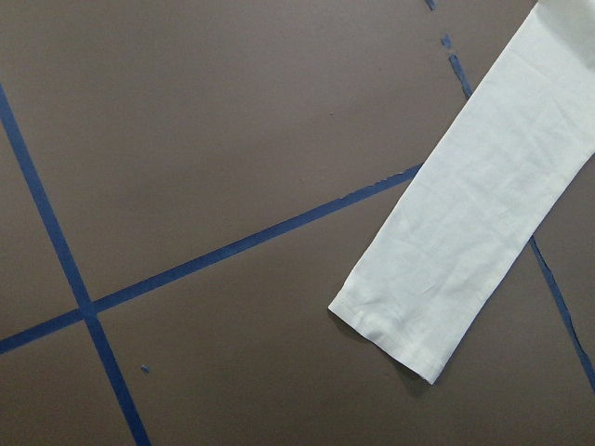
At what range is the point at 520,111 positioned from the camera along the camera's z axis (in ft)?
1.45

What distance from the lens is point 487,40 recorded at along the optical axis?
0.45 meters

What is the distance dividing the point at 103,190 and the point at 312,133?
18.7 cm

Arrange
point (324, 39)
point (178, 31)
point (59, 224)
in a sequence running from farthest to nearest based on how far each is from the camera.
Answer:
1. point (324, 39)
2. point (178, 31)
3. point (59, 224)

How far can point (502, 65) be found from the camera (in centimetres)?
44.4

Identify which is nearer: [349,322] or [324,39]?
[349,322]

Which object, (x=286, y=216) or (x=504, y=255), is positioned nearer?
(x=286, y=216)

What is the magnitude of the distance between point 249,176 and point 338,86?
121 mm

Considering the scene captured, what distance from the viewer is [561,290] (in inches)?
16.97

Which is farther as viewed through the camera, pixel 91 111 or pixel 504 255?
pixel 504 255

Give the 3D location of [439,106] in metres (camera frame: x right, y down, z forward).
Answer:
(0.139, -0.117, 0.426)

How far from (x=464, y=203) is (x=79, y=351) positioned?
0.36m

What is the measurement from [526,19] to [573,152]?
0.15 meters

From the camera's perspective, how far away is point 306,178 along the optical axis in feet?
1.28

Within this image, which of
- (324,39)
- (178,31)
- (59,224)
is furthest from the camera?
(324,39)

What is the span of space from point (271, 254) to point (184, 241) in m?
0.07

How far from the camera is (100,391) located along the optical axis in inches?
13.36

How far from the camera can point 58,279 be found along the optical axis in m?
0.34

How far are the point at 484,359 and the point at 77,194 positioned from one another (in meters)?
0.39

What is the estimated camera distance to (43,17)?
36.0cm

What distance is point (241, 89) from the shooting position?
1.272 ft

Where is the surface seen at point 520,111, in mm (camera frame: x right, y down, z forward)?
(227, -117, 442)

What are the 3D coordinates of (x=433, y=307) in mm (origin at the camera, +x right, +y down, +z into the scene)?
(125, 75, 398)
